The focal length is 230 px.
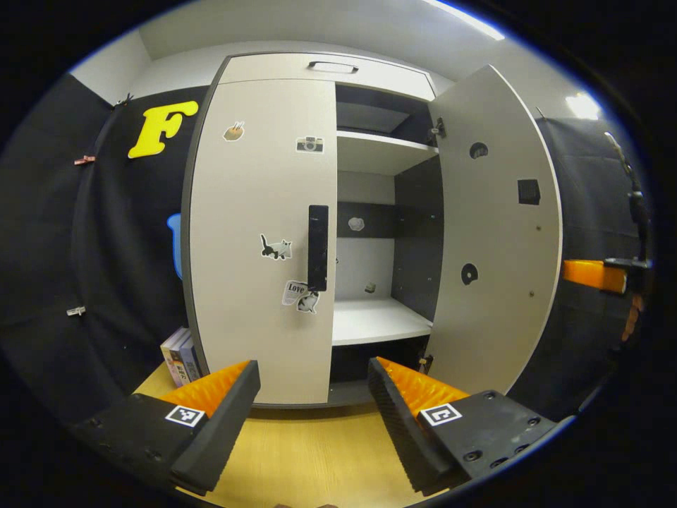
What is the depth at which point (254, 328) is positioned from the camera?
36.4cm

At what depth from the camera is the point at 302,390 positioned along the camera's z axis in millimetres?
399

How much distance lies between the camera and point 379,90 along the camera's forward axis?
0.39 metres

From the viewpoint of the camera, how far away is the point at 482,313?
31.9 cm

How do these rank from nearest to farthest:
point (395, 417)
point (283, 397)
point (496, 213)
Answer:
point (395, 417), point (496, 213), point (283, 397)

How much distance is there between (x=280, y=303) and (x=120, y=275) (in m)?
0.81

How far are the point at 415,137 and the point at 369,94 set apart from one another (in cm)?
18.2

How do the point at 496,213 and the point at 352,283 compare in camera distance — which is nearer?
the point at 496,213

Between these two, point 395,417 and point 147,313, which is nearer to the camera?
point 395,417

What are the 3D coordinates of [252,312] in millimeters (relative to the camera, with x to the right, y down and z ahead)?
(-147, 116, 360)

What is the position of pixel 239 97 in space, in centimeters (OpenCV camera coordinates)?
(-18.4, -36.0, 31.6)

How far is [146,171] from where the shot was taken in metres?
0.59

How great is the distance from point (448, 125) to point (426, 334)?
52.8 cm

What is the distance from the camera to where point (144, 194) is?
602 mm

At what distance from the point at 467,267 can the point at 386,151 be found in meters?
0.34

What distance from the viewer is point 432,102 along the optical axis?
0.39 metres

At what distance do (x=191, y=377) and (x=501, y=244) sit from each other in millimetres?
776

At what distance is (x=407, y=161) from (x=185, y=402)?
2.077 feet

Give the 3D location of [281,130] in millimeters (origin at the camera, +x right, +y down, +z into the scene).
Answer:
(-95, -255, 341)

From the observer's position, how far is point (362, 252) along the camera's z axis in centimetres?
72.3

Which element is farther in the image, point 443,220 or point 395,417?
point 443,220

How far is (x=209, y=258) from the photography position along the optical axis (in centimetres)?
33.5

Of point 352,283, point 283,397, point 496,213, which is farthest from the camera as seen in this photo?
point 352,283
